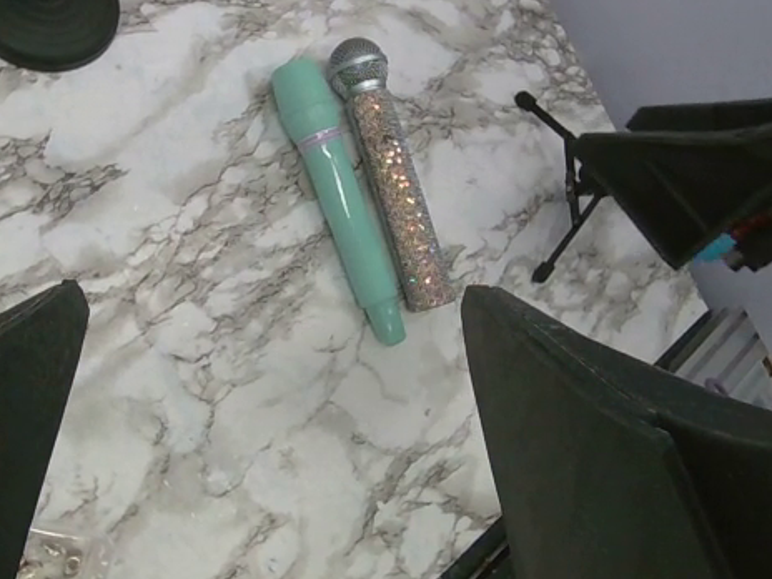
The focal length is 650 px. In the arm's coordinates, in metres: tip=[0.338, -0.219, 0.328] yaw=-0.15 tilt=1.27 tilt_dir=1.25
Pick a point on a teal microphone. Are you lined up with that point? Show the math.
Teal microphone: pixel (310, 113)
Spot straight below the gripper: (63, 402)
Offset right in the picture ≈ 0.152 m
Offset up in the picture ≈ 0.221 m
Picture right, in the arm's axes = (cos(yaw), sin(yaw)) = (cos(-0.15), sin(-0.15)) = (0.989, -0.149)
Picture up, in the arm's axes = (-sin(yaw), cos(yaw)) = (0.149, 0.989)
Move = offset right · picture right + offset up · picture up = 0.152 · (0.989, -0.149) + 0.221 · (0.149, 0.989) = (0.183, 0.196) m
Target = tip + move = (0.338, -0.219) + (0.183, 0.196) = (0.521, -0.023) m
Distance to move = √(0.183² + 0.196²) = 0.268 m
Lined up (within 0.02 m)? 0.268 ≥ 0.02, so no
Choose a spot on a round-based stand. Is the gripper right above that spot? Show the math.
Round-based stand: pixel (59, 30)
Spot straight below the gripper: (63, 402)
Offset right in the picture ≈ -0.037 m
Offset up in the picture ≈ 0.246 m
Picture right, in the arm's axes = (cos(yaw), sin(yaw)) = (cos(-0.15), sin(-0.15)) = (0.989, -0.149)
Picture up, in the arm's axes = (-sin(yaw), cos(yaw)) = (0.149, 0.989)
Move = offset right · picture right + offset up · picture up = -0.037 · (0.989, -0.149) + 0.246 · (0.149, 0.989) = (0.000, 0.249) m
Target = tip + move = (0.338, -0.219) + (0.000, 0.249) = (0.338, 0.030) m
Distance to move = √(0.000² + 0.249²) = 0.249 m
Lined up (within 0.02 m)? 0.249 ≥ 0.02, so no
